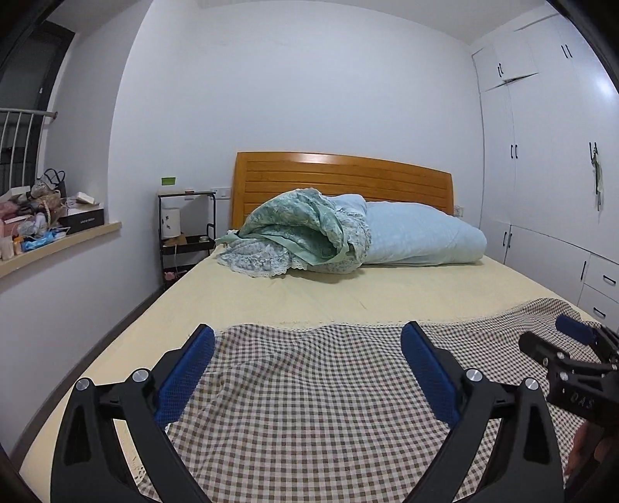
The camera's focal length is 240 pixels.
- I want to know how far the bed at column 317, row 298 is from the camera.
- 0.73 metres.
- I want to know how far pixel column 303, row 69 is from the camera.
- 1.41 metres.
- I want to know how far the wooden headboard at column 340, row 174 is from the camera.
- 1.60 metres.
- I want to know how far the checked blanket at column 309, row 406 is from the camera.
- 0.31 metres.
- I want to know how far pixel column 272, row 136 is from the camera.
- 1.56 metres.
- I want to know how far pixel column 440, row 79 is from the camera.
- 1.44 metres.
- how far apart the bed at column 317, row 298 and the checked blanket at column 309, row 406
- 0.43 metres.
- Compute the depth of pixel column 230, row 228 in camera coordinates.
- 1.64 metres.
